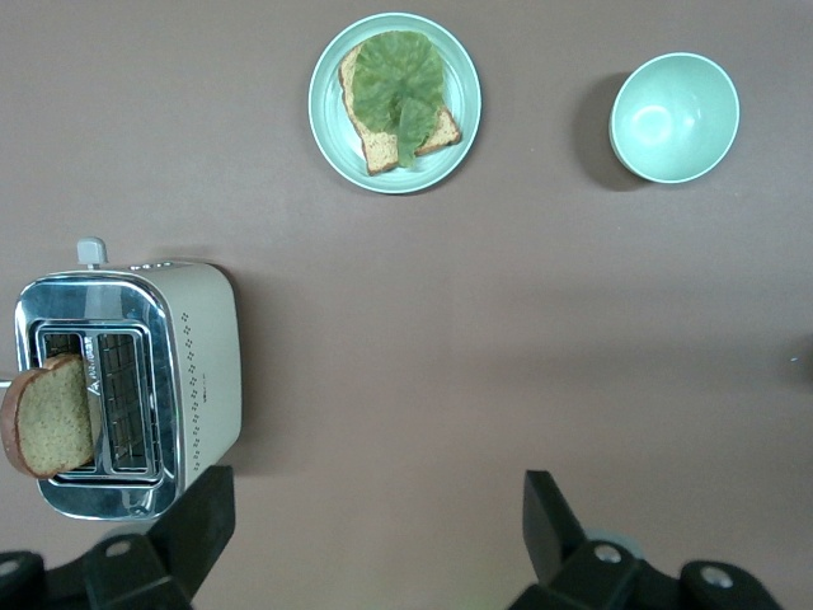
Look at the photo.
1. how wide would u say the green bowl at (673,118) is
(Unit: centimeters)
13.5cm
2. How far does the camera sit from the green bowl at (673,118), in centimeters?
56.5cm
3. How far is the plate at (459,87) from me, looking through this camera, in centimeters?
57.2cm
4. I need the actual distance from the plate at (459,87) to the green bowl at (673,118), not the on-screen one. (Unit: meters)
0.251m
